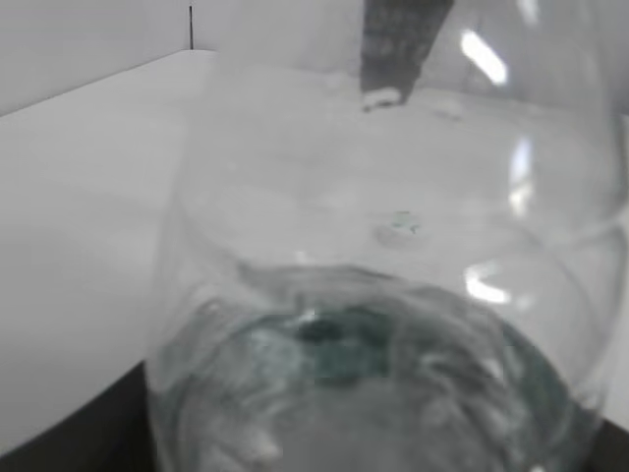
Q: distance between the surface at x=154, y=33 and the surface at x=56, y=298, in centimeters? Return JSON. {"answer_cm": 49}
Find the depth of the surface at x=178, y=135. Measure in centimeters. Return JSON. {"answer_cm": 38}
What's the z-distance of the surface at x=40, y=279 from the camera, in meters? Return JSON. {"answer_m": 0.20}
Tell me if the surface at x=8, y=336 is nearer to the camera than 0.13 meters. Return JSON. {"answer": false}
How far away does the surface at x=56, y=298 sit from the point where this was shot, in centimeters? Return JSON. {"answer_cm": 19}
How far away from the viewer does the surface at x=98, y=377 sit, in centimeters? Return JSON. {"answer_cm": 16}
